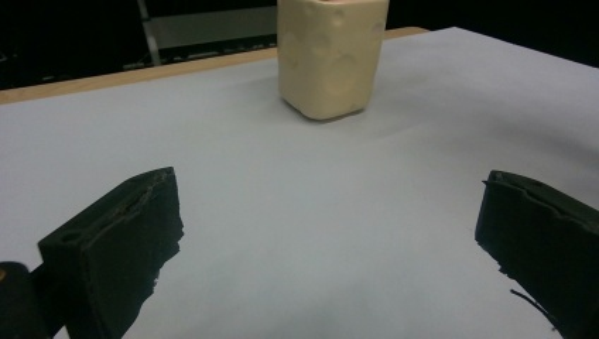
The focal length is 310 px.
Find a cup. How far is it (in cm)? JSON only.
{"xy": [331, 57], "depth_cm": 26.5}
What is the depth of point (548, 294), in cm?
6.8
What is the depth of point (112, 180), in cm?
23.6
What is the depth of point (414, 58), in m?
0.473
